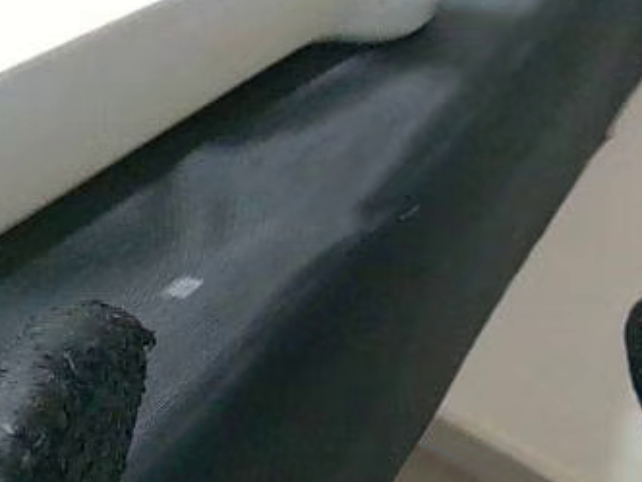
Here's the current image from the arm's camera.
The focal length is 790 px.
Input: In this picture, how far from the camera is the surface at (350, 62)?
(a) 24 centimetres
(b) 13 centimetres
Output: (a)
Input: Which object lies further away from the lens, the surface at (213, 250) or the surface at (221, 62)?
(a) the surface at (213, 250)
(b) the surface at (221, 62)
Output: (b)
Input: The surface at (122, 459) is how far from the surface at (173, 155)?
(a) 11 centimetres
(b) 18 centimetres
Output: (a)
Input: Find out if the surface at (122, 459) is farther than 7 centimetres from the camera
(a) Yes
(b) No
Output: (a)
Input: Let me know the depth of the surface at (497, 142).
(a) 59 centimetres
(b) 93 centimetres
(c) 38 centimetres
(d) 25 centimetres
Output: (d)
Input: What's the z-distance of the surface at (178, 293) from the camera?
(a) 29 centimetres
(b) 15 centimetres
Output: (b)
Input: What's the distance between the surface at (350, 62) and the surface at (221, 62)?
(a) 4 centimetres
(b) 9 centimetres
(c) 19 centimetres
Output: (a)
